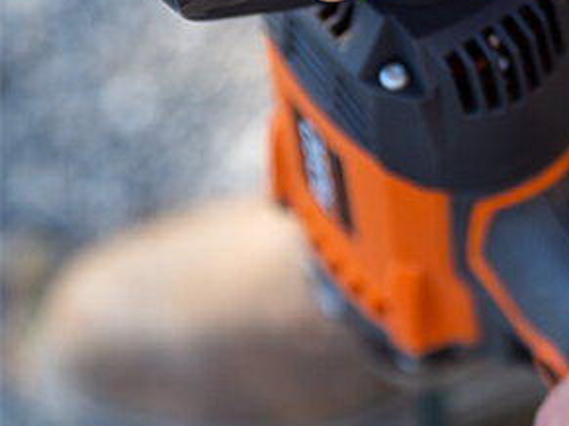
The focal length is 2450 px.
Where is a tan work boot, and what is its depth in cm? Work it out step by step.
Location: (225, 358)
Endpoints: (42, 311), (534, 393)
Apparent span = sqrt((534 - 42)^2 + (393 - 311)^2) = 499 px
Actual span: about 20.0 cm
Depth = focal length * actual span / apparent span = 2450 * 20.0 / 499 = 98.2 cm
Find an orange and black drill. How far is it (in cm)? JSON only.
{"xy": [437, 43], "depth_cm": 68.9}
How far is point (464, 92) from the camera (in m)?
0.696
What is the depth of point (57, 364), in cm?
101.6
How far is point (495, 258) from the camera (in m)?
0.735
